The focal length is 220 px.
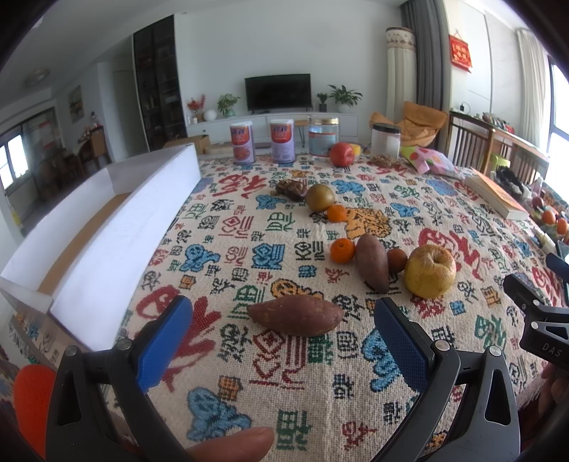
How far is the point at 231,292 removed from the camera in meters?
0.245

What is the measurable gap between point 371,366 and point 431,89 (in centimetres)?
286.2

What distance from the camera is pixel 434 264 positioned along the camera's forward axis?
0.189m

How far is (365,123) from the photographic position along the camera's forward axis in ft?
8.386

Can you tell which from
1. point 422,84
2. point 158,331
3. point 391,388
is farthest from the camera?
point 422,84

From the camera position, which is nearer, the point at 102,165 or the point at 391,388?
the point at 391,388

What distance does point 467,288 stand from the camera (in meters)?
0.207

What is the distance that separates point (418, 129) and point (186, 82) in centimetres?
295.0

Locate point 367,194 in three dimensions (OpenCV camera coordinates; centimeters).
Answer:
(17.3, -8.2, 41.3)

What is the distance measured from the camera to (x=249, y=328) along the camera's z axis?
206 mm

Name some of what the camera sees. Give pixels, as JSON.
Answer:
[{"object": "smaller window", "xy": [14, 160]}]

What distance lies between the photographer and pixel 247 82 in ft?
7.787

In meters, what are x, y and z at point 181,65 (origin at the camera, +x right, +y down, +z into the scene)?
(-1.384, -2.335, 2.118)

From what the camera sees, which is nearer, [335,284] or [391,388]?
[391,388]

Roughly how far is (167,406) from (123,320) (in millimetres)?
127

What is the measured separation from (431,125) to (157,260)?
254.4 centimetres

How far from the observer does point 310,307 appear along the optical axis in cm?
18.2

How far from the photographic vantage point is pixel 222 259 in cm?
28.9
